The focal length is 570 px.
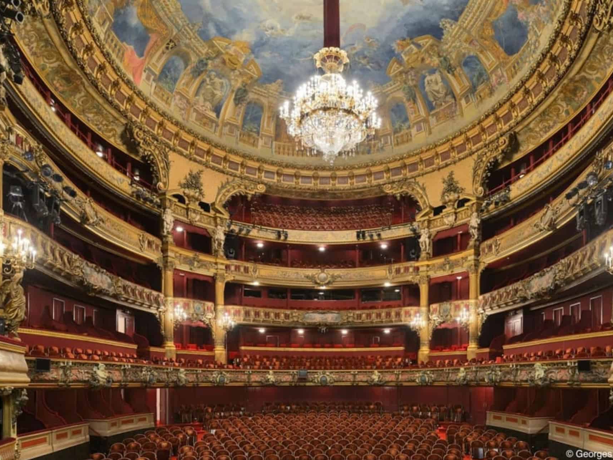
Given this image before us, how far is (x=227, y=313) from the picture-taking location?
1022 inches

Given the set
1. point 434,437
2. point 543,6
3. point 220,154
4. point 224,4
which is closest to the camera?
point 434,437

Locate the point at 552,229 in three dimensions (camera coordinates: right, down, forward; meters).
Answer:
(7.75, -0.01, 17.74)

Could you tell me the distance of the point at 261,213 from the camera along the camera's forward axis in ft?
98.4

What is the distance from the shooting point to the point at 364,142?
2912cm

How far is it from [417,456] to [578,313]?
10.3 meters

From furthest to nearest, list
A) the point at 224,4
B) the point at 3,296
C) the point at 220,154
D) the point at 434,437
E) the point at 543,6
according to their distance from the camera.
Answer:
1. the point at 220,154
2. the point at 224,4
3. the point at 543,6
4. the point at 434,437
5. the point at 3,296

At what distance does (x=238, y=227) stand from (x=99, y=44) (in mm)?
10972

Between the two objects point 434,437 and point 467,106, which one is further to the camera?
point 467,106

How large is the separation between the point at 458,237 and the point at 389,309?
4.75 meters

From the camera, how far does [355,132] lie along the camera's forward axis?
56.5 ft

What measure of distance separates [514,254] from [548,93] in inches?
243

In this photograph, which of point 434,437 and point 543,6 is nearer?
point 434,437

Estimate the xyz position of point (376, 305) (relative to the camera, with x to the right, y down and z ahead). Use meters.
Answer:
(3.56, 3.79, 28.62)

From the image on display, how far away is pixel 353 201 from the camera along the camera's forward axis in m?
30.7

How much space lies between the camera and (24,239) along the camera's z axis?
12.0 m

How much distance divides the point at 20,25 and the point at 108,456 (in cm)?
1088

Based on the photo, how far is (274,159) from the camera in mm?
29178

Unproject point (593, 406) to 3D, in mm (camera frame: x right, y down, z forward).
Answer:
(7757, 4762, 15189)

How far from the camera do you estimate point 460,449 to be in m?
13.0

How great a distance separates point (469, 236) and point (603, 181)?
11703 mm

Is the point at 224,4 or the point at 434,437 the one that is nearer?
the point at 434,437

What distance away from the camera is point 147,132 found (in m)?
23.4
